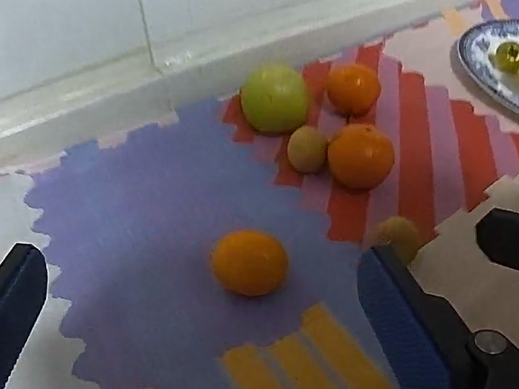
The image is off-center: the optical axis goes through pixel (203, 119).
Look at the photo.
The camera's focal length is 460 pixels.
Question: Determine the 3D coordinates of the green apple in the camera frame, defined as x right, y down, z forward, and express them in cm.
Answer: (4.9, -1.9, 30.4)

